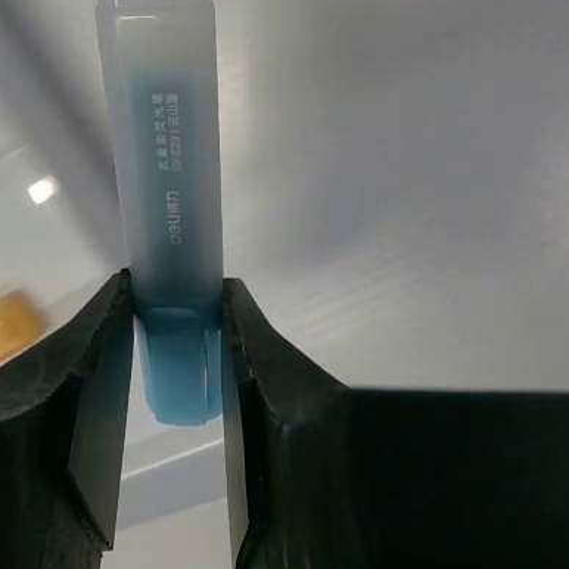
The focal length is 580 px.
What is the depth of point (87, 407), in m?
0.086
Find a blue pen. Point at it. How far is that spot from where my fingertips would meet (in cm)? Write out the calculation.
Where the fingertips would meet: pixel (177, 291), depth ≈ 14.9 cm
Blue pen: pixel (155, 21), depth ≈ 10.8 cm
Forward = object depth - fingertip depth = 10.8 - 14.9 = -4.1 cm
Right of the fingertips ≈ -0.2 cm
Down from the fingertips ≈ -5.6 cm
Straight-line distance = sqrt(forward^2 + right^2 + down^2) = sqrt((-4.1)^2 + (-0.2)^2 + (-5.6)^2) = 6.9 cm
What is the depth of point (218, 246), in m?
0.136
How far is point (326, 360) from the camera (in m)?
0.240
